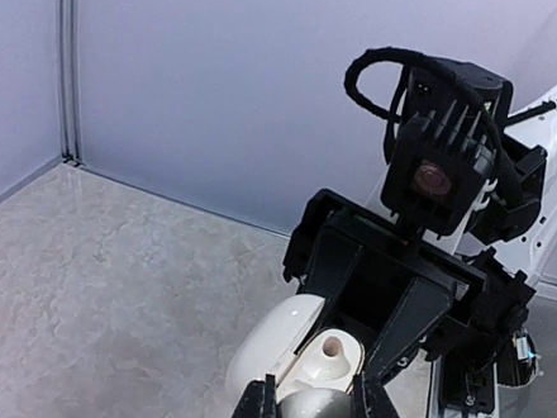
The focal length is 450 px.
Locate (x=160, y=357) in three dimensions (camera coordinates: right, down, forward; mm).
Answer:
(-135, 170, 480)

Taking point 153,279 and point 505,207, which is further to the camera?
point 153,279

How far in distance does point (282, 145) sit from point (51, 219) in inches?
15.39

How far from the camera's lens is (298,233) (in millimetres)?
228

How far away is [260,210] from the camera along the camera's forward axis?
785mm

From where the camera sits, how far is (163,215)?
0.70 metres

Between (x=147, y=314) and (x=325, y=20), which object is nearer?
(x=147, y=314)

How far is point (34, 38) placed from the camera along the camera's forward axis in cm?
66.4

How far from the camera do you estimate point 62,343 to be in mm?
468

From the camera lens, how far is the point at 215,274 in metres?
0.61

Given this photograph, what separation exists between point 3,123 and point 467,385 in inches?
31.58

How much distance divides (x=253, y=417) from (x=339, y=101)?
23.87 inches

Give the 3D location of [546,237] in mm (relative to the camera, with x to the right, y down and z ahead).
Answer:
(281, 34, 413)

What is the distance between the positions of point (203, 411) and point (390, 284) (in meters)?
0.32

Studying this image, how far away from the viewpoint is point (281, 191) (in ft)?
2.47

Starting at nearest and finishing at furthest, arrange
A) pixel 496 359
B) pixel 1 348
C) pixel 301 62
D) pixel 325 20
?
pixel 1 348 < pixel 496 359 < pixel 325 20 < pixel 301 62

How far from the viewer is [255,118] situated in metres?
0.70

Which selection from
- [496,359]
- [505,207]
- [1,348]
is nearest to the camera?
[505,207]

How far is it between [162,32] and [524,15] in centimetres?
55.3

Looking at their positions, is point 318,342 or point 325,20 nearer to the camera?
point 318,342

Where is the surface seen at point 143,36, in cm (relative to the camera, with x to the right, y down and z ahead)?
(-23.0, -28.6, 69.1)

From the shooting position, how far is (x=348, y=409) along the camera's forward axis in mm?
89

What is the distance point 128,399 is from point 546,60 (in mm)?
668
